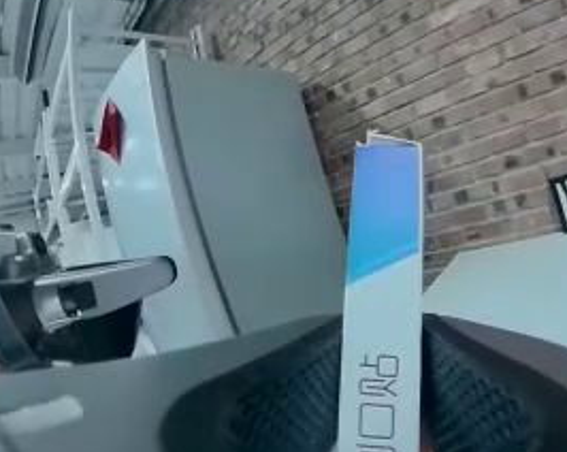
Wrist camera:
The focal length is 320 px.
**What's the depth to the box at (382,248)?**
9.9cm

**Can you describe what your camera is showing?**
A slim white and blue carton is held between two dark textured gripper fingers, with a large pale cabinet-like object, a robot-like part and a brick wall behind it.

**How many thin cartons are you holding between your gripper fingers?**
One

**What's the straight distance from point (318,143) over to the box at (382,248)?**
112.8cm

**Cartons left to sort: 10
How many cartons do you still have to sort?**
10 cartons

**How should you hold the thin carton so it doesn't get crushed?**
With a light, gentle grip

